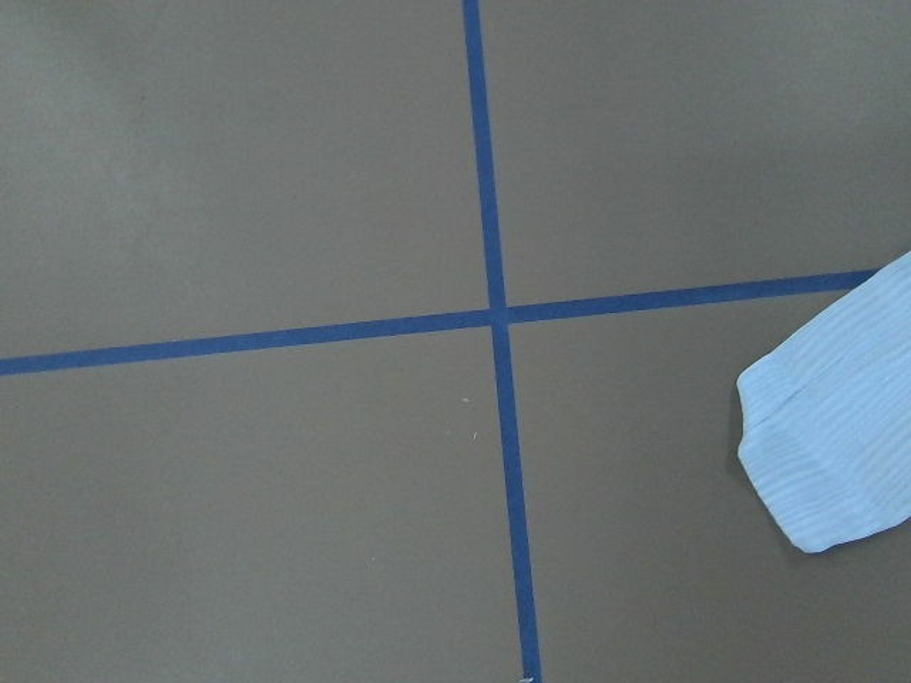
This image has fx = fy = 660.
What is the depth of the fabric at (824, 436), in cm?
36.5
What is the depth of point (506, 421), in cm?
38.1
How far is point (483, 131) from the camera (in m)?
0.40
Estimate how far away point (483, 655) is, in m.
0.37
